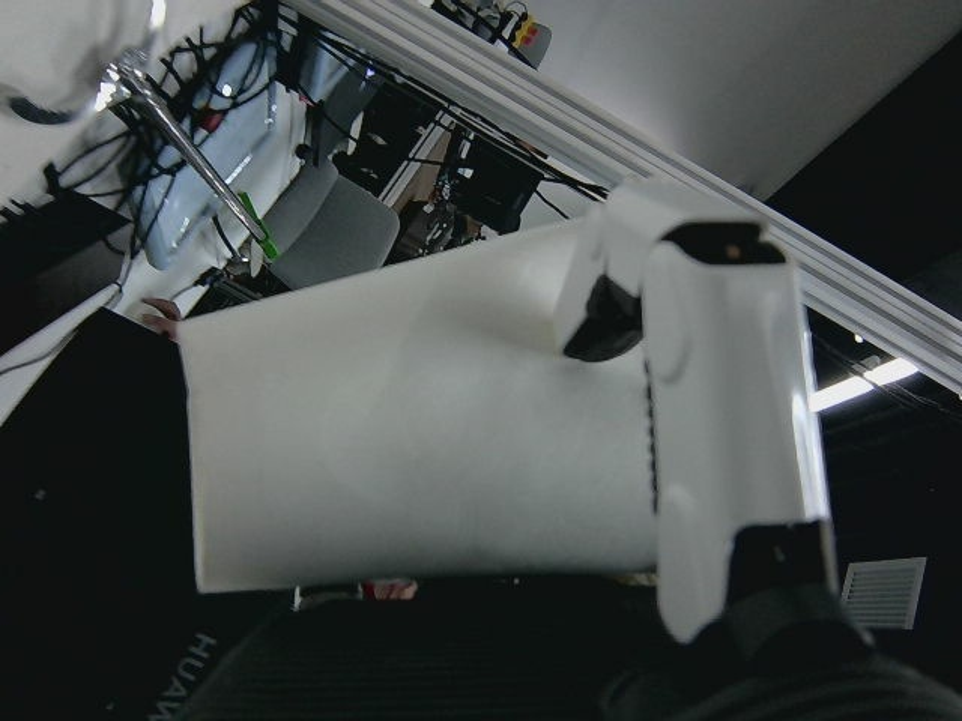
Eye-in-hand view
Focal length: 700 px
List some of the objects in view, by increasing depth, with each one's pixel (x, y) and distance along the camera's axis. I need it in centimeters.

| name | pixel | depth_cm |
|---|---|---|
| silver metal rod | [134, 80] | 55.1 |
| aluminum profile beam | [409, 36] | 63.6 |
| gray office chair | [325, 227] | 203.2 |

